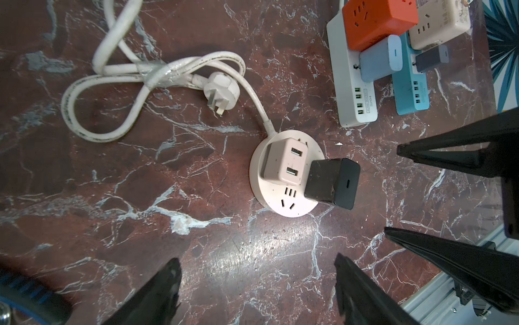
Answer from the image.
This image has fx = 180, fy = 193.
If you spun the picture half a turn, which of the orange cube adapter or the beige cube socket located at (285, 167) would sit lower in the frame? The orange cube adapter.
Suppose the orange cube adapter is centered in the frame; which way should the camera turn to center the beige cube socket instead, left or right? Left.
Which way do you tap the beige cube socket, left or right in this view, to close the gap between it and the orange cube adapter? Right.
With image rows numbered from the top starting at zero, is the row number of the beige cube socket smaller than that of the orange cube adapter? No.
